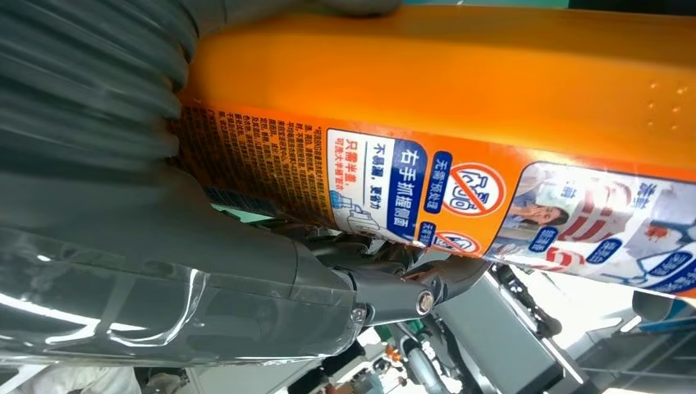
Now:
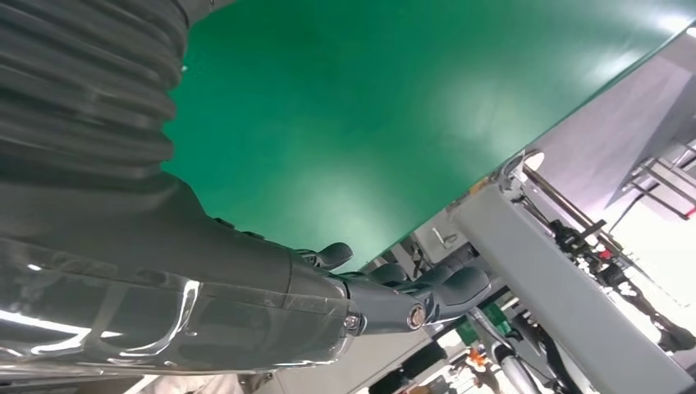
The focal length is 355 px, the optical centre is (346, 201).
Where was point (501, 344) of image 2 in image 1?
[409, 338]
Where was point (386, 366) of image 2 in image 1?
[307, 364]
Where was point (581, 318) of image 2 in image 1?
[475, 313]
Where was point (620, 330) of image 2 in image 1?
[505, 323]
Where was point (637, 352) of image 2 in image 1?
[516, 342]
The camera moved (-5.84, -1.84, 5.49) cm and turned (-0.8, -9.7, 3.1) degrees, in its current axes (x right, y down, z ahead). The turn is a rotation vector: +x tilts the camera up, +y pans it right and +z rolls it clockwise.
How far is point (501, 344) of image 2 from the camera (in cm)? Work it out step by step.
In image 1: (409, 338)
Lens distortion: small
Without the rotation = (409, 338) rotated by (0.8, 9.7, -3.1) degrees = (481, 333)
Disparity in x = 481 - 501 = -20 px
Pixels from centre = 481 - 346 = 135 px
Depth = (focal length * move right - pixels from centre * move ahead) / disparity = (355 * (-5.84) - 135 * 5.49) / (-20) = (-2073.2 - 741.15) / (-20) = -2814.35 / (-20) = 140.7 cm
